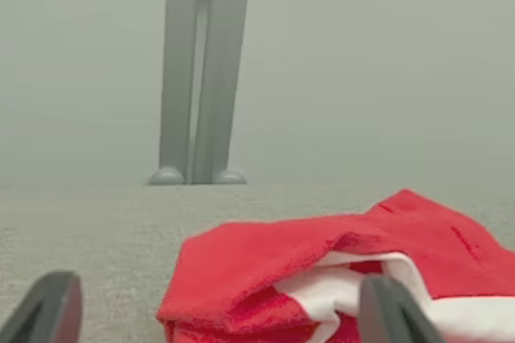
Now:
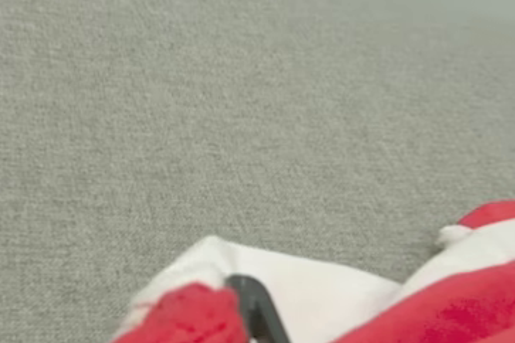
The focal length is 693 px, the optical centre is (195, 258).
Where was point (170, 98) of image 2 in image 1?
hidden
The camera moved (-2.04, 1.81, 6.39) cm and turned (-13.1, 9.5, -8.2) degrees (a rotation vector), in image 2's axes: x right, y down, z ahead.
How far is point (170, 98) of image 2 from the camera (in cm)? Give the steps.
Same point in image 1: hidden, so can't triangulate
Estimated depth ≈ 24.1 cm
